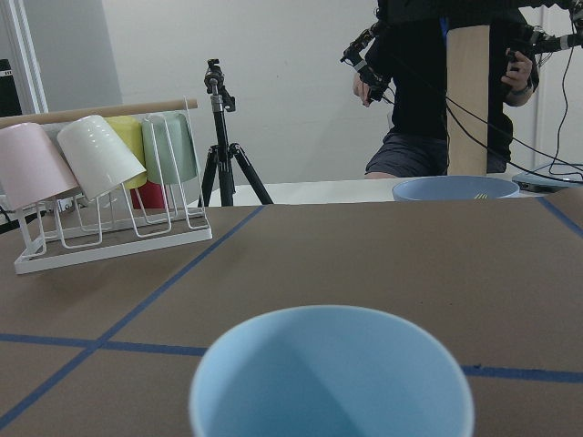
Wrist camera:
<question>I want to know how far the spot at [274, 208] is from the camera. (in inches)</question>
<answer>~25.8 inches.</answer>
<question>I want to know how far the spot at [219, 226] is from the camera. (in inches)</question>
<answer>~23.3 inches.</answer>
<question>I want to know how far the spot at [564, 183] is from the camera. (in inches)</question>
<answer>~36.1 inches.</answer>
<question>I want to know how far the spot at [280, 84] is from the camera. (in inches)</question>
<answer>~96.3 inches.</answer>
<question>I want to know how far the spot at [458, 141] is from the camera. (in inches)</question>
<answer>~44.7 inches.</answer>
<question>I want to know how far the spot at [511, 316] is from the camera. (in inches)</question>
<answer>~11.9 inches.</answer>
